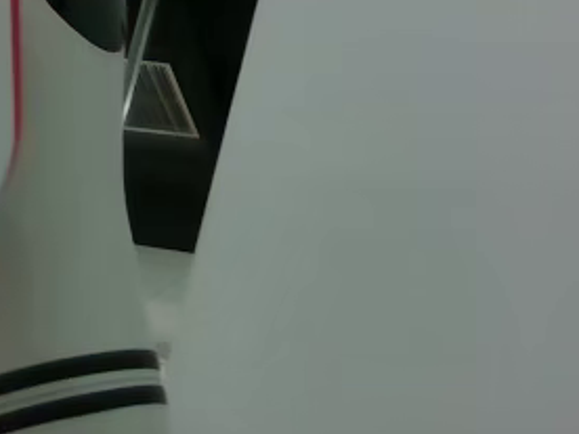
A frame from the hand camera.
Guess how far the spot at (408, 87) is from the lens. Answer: It's 889 mm away.
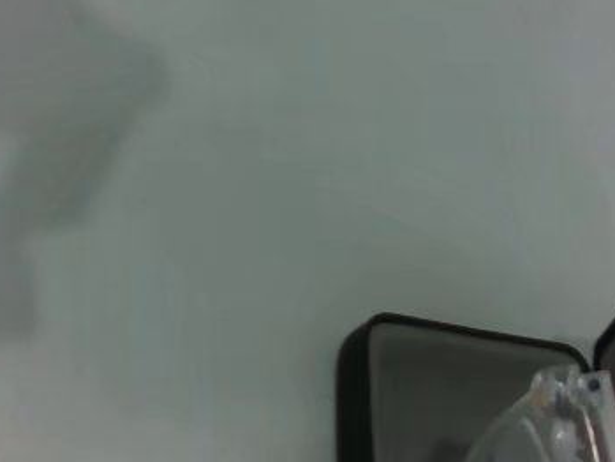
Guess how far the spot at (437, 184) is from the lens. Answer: It's 306 mm away.
